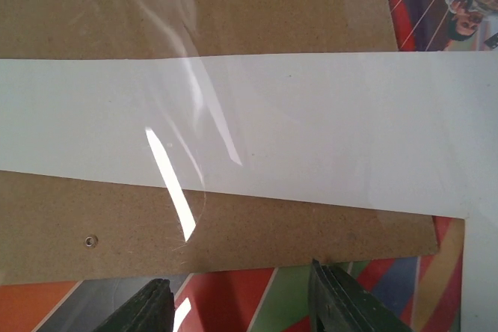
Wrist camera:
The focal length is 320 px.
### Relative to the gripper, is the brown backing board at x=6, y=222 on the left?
yes

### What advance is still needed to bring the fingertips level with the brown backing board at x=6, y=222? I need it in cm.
Around 3.5 centimeters forward.

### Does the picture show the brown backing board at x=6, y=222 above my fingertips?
Yes.

